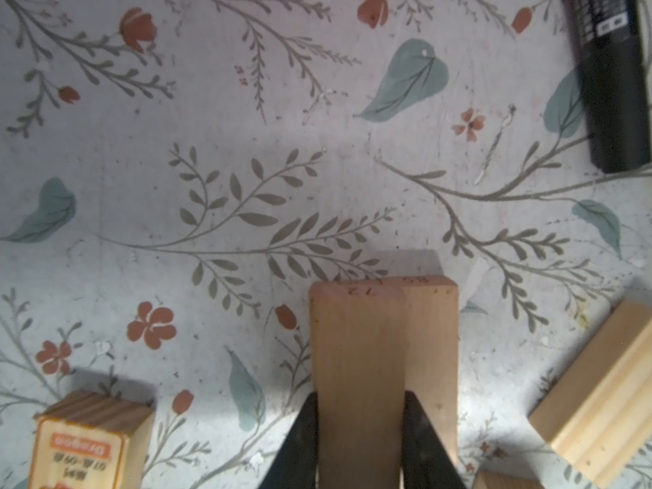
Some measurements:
The scene depth at the floral mat near (167, 138) is 11 cm.
For the held block near (357, 342) versus the labelled block near (90, 443), closer to the camera is the held block.
The neighbour block near (432, 342) has a depth from the camera of 9 cm.
Pixel (387, 189) sits 10 cm from the camera.
Straight-line distance, the labelled block near (90, 443) to pixel (231, 370): 5 cm.
